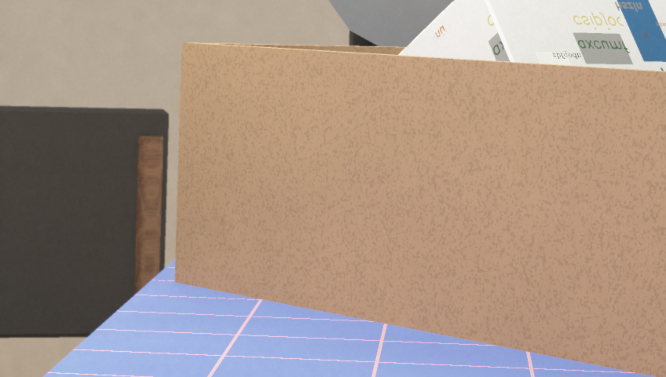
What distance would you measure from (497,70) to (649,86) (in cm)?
5.5

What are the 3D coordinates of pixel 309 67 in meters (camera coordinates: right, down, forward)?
(-0.007, -0.035, 0.701)

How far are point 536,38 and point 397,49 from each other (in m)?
0.108

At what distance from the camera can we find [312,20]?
11.807 feet

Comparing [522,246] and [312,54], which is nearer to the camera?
[522,246]

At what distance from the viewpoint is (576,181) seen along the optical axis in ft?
2.020

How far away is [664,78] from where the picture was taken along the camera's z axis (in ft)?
1.939

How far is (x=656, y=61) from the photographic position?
2.367ft

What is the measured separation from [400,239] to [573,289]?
69 millimetres

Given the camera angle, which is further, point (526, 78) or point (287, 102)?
point (287, 102)

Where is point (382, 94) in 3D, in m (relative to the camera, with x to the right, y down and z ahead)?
(0.014, -0.026, 0.675)

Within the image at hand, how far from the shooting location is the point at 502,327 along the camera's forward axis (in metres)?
0.639

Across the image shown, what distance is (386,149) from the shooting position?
0.675 meters

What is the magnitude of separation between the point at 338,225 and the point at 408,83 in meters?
0.051

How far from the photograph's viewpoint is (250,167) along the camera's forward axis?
0.725 m

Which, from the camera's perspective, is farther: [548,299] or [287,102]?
[287,102]

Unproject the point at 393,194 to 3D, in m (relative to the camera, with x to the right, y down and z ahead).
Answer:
(0.017, 0.002, 0.673)

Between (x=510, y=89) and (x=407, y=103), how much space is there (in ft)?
0.137

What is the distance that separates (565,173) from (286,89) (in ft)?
0.393

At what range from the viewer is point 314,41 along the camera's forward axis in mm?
3599

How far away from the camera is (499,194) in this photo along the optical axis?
2.096 feet
